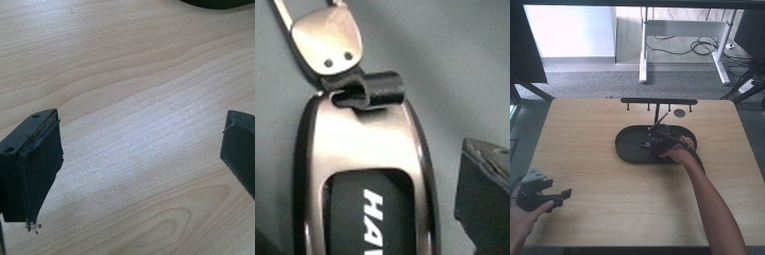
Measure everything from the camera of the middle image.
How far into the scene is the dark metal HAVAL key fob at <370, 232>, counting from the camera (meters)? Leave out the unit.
0.105
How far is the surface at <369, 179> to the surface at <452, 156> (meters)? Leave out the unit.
0.036
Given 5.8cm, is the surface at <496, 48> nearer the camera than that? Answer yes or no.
No.
